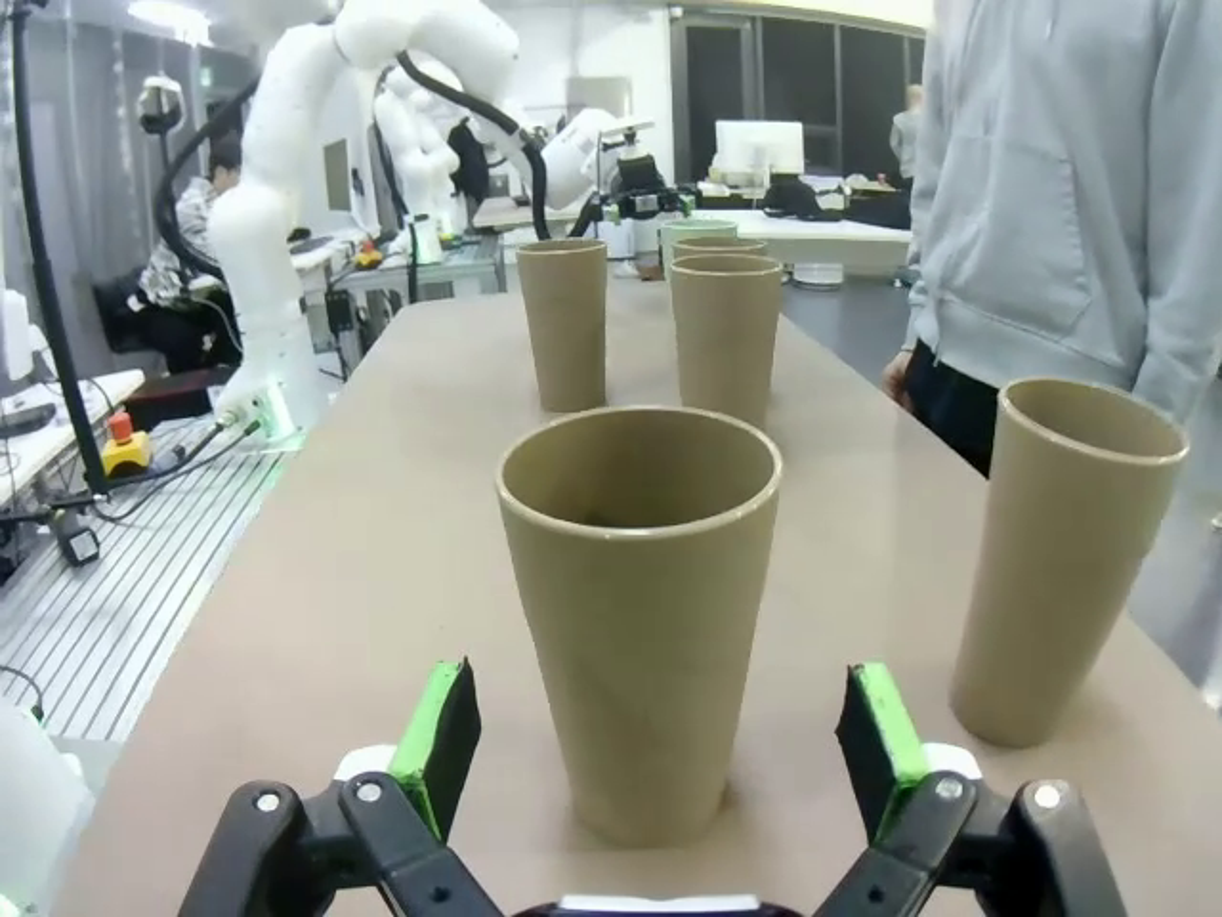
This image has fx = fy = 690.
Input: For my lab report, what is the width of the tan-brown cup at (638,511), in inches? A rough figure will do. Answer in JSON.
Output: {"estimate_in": 3}
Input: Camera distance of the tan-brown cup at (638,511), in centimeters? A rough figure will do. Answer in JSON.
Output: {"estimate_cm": 27}
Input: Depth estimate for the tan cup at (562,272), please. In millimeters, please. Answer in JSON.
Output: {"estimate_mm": 606}
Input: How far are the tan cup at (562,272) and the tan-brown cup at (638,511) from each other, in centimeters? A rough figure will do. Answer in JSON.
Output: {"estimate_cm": 40}
